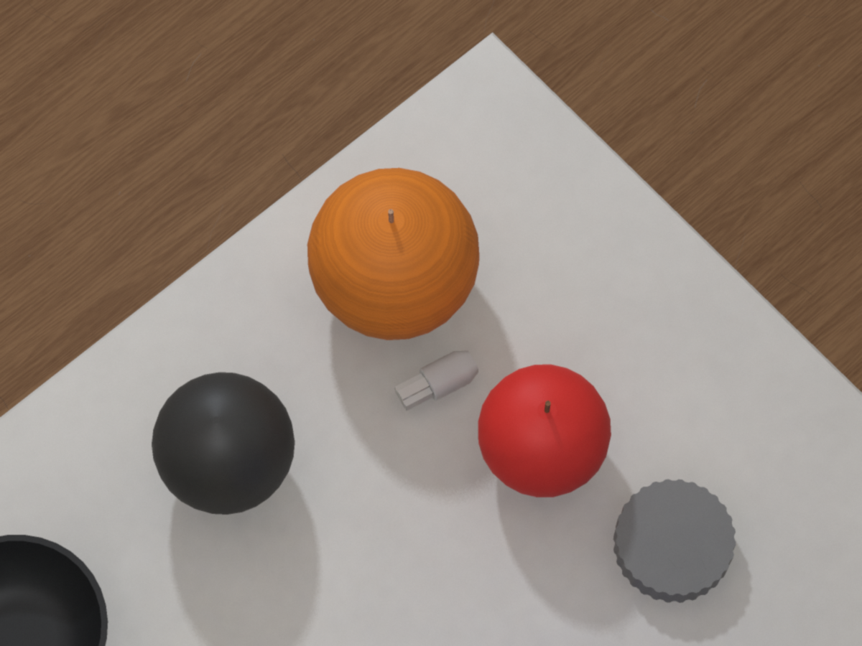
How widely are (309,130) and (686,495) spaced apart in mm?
987

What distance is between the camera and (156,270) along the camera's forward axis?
1.827 metres

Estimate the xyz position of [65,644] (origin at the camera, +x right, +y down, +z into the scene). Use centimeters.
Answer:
(-17.1, 15.0, 94.3)

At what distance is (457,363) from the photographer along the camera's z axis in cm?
98.3

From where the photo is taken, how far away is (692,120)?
1880mm

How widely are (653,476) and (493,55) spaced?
0.797ft

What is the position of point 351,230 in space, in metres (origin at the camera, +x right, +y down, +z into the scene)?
(-0.037, -0.043, 0.944)

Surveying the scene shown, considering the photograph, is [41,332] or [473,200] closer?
[473,200]

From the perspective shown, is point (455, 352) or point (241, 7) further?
point (241, 7)

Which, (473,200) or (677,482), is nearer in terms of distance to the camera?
(677,482)

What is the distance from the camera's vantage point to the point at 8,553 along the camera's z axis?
94.4cm

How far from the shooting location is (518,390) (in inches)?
36.80

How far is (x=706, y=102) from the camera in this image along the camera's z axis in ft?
6.189

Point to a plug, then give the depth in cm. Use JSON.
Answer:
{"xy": [438, 379], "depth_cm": 98.0}

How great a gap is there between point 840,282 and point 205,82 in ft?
2.022

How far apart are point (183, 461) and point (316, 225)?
0.132 metres

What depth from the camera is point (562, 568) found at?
959mm

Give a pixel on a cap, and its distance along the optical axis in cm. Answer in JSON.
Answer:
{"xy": [674, 540], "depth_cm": 94.8}

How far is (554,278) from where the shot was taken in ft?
3.328
